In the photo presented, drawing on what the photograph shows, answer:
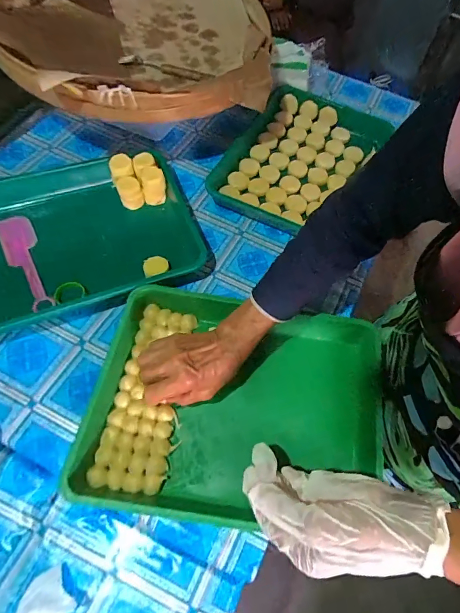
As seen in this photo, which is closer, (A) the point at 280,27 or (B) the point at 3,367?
(B) the point at 3,367

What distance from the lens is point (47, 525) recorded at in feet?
1.643

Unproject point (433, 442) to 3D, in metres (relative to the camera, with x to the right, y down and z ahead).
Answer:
(0.217, 0.142, 0.382)

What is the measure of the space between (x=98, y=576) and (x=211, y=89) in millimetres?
664

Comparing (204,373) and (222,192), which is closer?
(204,373)

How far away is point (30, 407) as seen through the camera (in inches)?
20.60

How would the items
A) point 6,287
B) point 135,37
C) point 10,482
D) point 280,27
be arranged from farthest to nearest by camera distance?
1. point 280,27
2. point 135,37
3. point 6,287
4. point 10,482

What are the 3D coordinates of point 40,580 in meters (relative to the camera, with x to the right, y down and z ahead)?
(-0.205, 0.302, 0.468)

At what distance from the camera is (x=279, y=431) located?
0.513 meters

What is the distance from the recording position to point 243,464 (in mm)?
494

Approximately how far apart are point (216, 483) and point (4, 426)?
0.913ft

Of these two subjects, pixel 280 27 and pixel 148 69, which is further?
pixel 280 27

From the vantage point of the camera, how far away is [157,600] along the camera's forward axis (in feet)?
1.519

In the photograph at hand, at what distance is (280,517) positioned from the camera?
13.61 inches

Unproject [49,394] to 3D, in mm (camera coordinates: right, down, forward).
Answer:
(-230, 111, 530)

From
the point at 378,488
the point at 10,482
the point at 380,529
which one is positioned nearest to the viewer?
the point at 380,529

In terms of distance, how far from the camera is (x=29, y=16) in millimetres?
668

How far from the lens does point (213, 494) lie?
0.475 meters

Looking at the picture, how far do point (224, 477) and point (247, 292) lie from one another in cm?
26.2

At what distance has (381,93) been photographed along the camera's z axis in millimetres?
820

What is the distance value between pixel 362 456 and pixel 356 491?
15.3cm

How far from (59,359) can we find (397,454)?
0.481 metres

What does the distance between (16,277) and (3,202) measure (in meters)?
0.128
